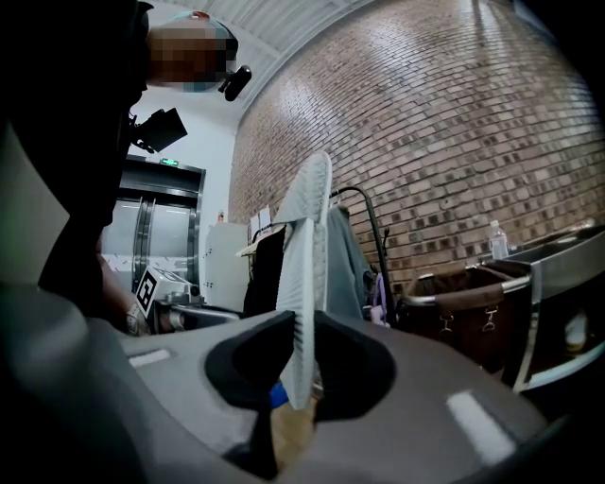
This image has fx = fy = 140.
Is the camera closer to the spot at pixel (303, 130) than to the spot at pixel (220, 212)? Answer: yes
Is the spot at pixel (201, 236) further back in the scene than the spot at pixel (260, 151)? Answer: yes
Where along the depth axis is the spot at pixel (276, 137), counting from the camera, in m? Number only. Answer: 1.56
depth of the spot at pixel (233, 159)
Use m. Number only. Answer: 2.74
